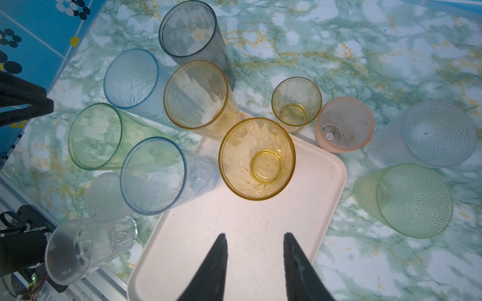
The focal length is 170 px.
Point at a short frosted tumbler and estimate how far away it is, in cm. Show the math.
Position in the image: (104, 195)
Opposite edges: (96, 177), (114, 220)
Size in pixels = sqrt((114 - 96)^2 + (220 - 177)^2) = 47 px
True size: about 7.5 cm
Distance = focal length * true size / size in pixels = 170 * 7.5 / 47 = 27.1 cm
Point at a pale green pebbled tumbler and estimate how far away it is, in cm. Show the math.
Position in the image: (414, 200)
Opposite edges: (389, 226), (422, 166)
Size in pixels = sqrt((422 - 389)^2 + (226 - 166)^2) = 68 px
True size: about 7.6 cm
Distance = focal length * true size / size in pixels = 170 * 7.6 / 68 = 19.0 cm
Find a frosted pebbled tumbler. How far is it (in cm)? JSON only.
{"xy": [440, 132], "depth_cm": 19.9}
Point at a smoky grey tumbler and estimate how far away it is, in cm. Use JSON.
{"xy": [188, 31], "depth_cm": 26.1}
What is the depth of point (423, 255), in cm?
25.9
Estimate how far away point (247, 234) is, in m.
0.30
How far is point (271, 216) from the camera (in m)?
0.30
